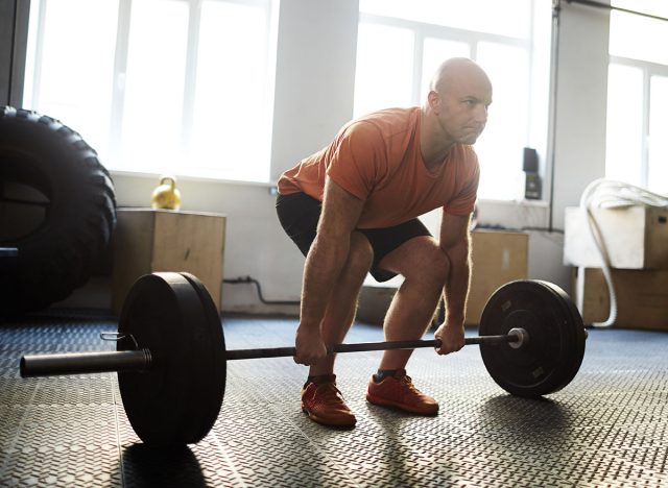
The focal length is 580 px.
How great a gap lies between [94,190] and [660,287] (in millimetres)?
3777

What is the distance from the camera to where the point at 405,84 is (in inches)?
185

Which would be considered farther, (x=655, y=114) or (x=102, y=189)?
(x=655, y=114)

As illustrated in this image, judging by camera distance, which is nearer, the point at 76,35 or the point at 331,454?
the point at 331,454

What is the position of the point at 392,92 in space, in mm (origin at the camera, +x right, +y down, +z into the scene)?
(468, -1206, 4637)

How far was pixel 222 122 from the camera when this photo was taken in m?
4.19

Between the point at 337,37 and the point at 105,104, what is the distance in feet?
5.47

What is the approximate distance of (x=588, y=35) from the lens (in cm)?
484

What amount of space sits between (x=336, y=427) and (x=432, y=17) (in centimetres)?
416

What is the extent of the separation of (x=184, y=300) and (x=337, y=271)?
36cm

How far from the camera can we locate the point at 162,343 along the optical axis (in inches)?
43.4

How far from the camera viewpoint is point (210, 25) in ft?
13.7

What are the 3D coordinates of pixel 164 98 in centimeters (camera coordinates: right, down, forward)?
(-118, -102, 407)

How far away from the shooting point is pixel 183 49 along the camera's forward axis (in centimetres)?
411

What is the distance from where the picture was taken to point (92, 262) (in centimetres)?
308

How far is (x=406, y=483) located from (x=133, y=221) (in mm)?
2737

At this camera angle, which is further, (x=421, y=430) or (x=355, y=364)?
(x=355, y=364)

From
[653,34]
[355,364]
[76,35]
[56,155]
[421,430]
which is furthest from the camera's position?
[653,34]

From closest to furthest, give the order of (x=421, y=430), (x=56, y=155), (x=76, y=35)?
(x=421, y=430)
(x=56, y=155)
(x=76, y=35)

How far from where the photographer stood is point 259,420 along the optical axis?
4.60 ft

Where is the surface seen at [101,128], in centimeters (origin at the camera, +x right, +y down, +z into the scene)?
(-157, -78, 394)

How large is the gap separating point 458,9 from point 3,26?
3363 millimetres

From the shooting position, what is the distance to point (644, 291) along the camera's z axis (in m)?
4.15
